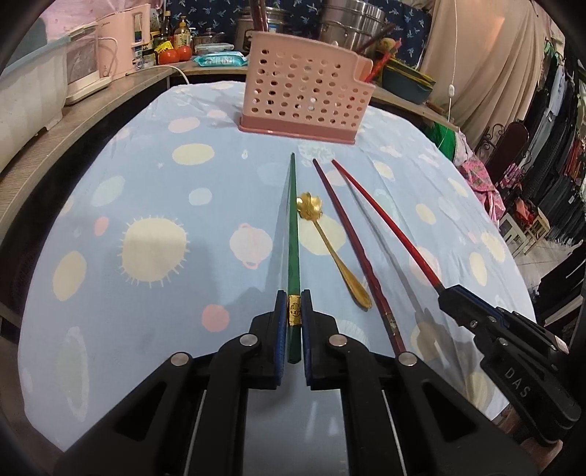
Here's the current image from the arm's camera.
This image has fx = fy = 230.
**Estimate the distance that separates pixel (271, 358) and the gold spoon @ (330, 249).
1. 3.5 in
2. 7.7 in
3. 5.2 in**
3. 5.2 in

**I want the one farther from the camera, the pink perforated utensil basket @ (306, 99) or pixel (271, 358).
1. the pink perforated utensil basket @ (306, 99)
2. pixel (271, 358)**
1. the pink perforated utensil basket @ (306, 99)

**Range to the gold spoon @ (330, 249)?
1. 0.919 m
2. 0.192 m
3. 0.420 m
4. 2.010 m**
2. 0.192 m

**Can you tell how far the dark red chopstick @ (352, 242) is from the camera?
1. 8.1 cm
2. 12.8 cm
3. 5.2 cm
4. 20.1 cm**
4. 20.1 cm

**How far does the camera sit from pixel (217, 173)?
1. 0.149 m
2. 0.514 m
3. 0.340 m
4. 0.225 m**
4. 0.225 m

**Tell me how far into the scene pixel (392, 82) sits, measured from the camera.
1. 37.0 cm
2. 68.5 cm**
2. 68.5 cm

